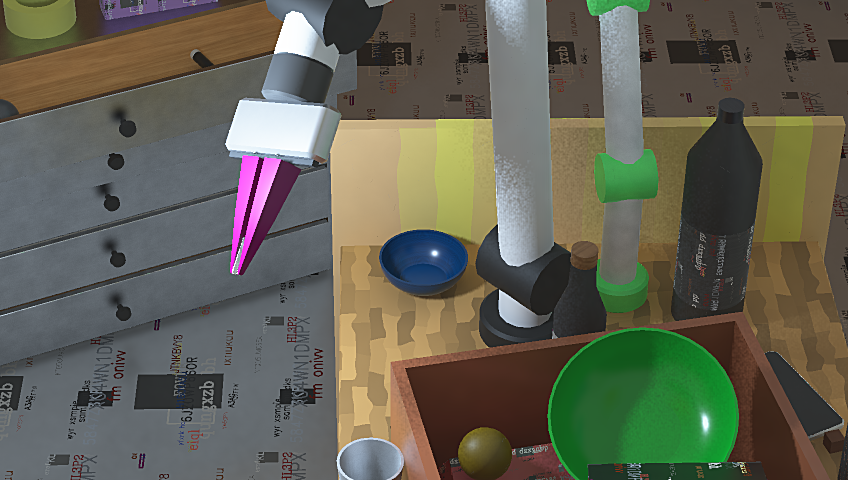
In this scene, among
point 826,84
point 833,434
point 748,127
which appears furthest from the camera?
point 826,84

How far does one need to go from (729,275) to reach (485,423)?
378 millimetres

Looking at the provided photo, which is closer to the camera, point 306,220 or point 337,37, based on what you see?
point 337,37

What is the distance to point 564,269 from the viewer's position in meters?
2.49

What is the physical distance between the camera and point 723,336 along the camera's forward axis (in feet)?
7.70

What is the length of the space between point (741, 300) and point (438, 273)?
14.96 inches

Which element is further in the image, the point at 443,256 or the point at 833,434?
the point at 443,256

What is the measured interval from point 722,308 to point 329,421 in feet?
3.93

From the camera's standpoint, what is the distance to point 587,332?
237.2 centimetres

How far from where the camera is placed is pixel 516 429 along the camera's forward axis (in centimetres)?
236.6

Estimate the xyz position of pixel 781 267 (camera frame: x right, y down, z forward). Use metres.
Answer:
(0.453, 0.035, 2.678)

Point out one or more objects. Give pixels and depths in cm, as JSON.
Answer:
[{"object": "bottle", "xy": [717, 218], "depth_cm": 246.3}]

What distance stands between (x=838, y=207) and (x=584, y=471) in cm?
199.7

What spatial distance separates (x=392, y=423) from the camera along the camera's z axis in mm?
2323

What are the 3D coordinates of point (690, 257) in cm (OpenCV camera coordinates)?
(31.8, 2.1, 251.7)

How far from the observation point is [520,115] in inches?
91.13

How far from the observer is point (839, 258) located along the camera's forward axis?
3960mm

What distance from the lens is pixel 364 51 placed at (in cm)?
449.4
